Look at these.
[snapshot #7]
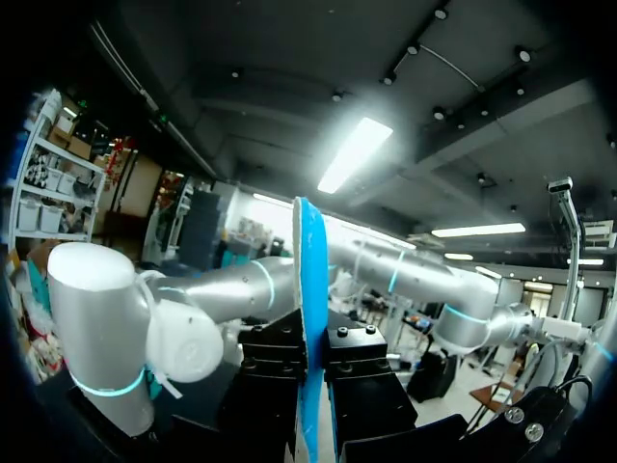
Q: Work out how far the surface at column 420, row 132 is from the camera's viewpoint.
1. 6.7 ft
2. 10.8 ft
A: 1. 6.7 ft
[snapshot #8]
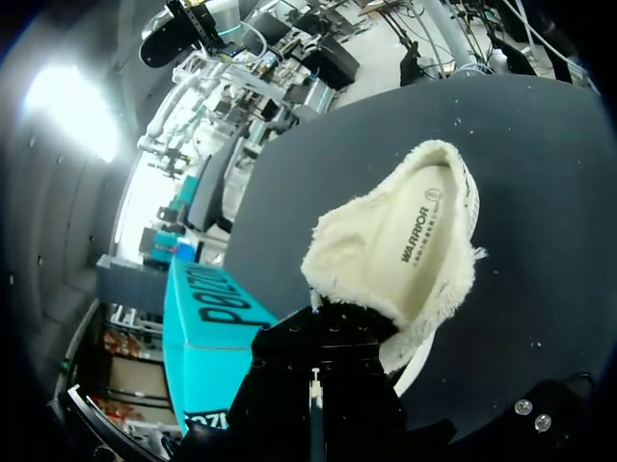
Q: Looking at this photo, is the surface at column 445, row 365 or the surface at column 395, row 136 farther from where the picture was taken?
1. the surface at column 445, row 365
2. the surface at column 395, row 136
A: 2. the surface at column 395, row 136
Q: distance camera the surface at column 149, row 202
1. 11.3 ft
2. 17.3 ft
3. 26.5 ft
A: 1. 11.3 ft
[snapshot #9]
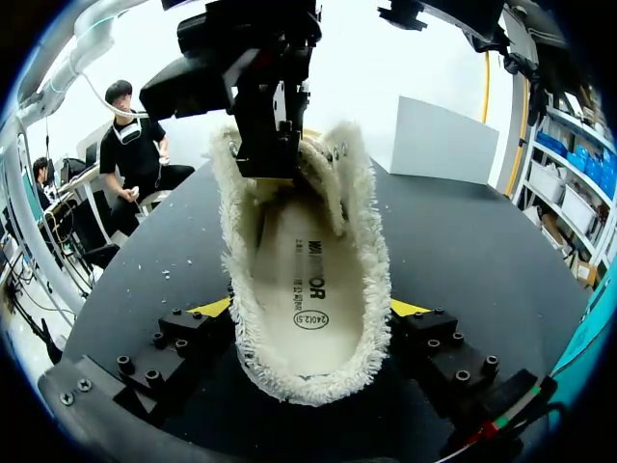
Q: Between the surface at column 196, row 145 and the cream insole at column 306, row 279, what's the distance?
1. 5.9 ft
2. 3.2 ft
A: 1. 5.9 ft
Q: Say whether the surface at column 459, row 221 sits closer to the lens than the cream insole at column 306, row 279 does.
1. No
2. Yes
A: 1. No
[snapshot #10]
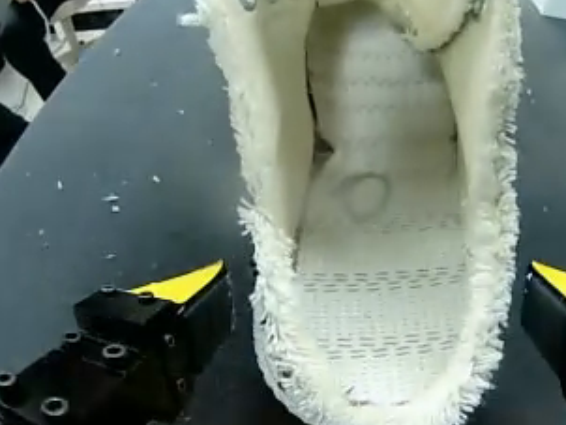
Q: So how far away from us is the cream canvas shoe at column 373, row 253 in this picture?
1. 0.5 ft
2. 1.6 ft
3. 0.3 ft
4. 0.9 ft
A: 1. 0.5 ft
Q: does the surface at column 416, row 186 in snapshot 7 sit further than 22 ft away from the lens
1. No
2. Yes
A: 1. No
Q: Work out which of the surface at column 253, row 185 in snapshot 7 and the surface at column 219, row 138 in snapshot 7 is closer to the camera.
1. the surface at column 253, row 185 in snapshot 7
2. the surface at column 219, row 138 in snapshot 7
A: 2. the surface at column 219, row 138 in snapshot 7
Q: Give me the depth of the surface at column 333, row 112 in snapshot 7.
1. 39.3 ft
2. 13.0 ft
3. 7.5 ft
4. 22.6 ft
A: 3. 7.5 ft
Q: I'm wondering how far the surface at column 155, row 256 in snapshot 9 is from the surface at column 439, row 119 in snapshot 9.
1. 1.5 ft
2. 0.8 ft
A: 1. 1.5 ft
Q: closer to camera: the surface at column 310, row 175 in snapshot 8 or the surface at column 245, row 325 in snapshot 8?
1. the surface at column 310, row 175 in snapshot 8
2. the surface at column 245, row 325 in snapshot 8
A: 2. the surface at column 245, row 325 in snapshot 8
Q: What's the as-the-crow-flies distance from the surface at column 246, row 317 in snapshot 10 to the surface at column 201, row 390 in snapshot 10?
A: 0.1 ft
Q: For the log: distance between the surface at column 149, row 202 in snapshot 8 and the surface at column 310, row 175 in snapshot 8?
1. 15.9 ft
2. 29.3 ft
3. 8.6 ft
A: 1. 15.9 ft
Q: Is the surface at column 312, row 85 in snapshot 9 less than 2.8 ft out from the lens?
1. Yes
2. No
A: 2. No
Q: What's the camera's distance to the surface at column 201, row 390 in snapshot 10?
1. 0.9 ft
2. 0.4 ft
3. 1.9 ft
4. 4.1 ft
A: 2. 0.4 ft
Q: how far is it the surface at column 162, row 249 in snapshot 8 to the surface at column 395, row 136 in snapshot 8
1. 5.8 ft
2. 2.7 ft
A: 1. 5.8 ft
